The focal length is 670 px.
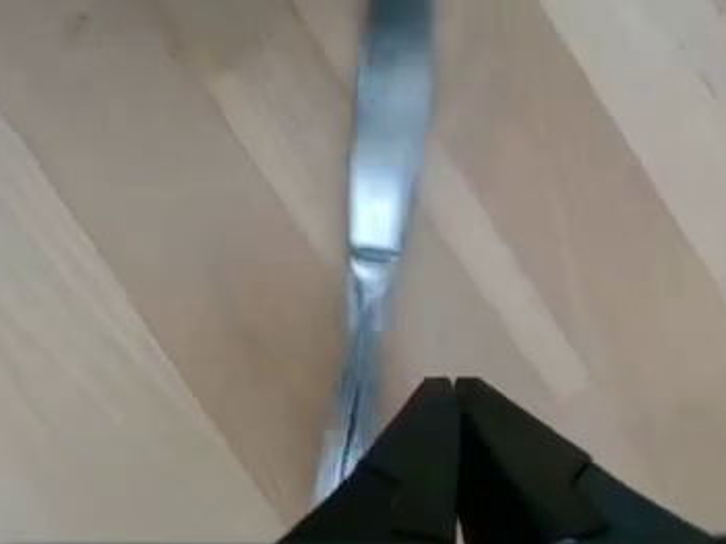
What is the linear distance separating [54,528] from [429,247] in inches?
4.87

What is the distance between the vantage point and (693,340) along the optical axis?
0.622 ft

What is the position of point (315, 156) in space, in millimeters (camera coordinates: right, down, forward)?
(-13, -31, 185)

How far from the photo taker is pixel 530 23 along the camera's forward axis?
0.192 m

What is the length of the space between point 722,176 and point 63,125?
0.185 metres

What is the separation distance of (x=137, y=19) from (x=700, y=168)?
0.534 ft

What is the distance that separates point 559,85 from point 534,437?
5.40 inches

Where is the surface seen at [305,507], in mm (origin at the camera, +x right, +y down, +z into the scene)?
(-16, 64, 179)

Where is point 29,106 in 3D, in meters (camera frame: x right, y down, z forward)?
(-0.087, -0.043, 0.180)

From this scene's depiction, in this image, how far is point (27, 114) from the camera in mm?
180

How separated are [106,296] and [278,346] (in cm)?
4.7

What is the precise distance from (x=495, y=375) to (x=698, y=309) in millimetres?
63

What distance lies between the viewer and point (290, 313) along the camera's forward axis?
0.597 feet

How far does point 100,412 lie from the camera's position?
177mm

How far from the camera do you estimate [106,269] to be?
0.179 m

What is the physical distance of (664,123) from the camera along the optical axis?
19.3 cm

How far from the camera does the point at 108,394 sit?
6.98 inches

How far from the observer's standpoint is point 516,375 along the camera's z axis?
18.5 centimetres
